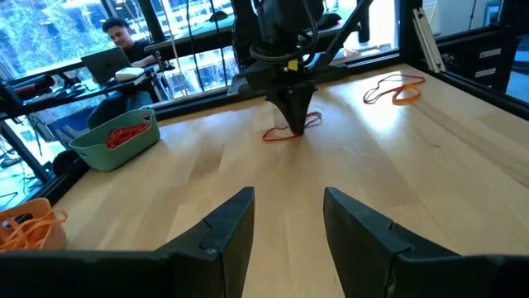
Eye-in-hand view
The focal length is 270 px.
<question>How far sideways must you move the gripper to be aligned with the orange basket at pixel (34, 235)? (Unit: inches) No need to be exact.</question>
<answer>11 in to the left</answer>
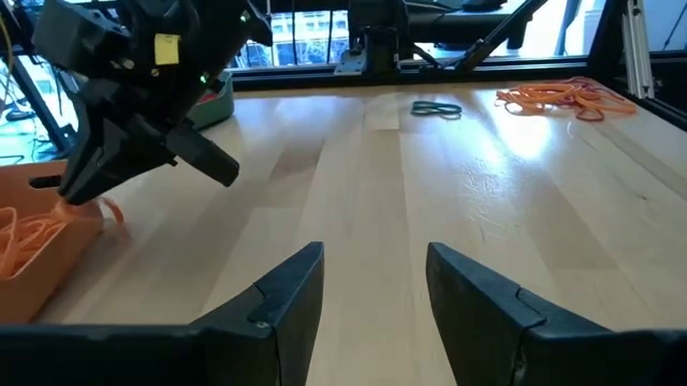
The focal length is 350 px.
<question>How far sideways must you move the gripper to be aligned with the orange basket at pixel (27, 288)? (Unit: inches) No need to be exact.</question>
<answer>8 in to the left</answer>
